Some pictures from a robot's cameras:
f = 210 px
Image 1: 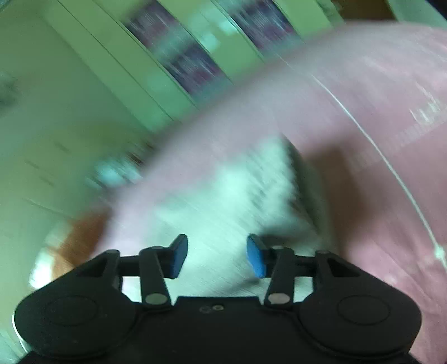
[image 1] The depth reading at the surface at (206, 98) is 1.86 meters.
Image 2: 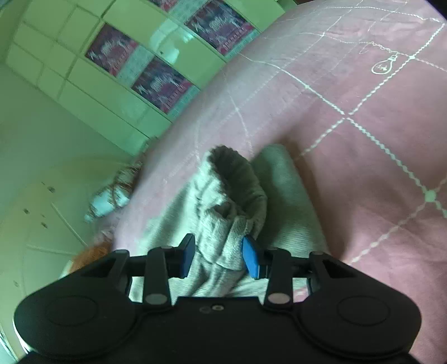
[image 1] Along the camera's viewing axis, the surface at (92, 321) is 0.04 meters out.
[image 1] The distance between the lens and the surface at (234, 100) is 0.85 meters.
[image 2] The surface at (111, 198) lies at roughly 1.05 meters from the camera.
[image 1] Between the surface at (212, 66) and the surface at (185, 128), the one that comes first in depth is the surface at (185, 128).
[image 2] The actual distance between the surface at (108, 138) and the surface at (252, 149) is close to 2.12 meters.
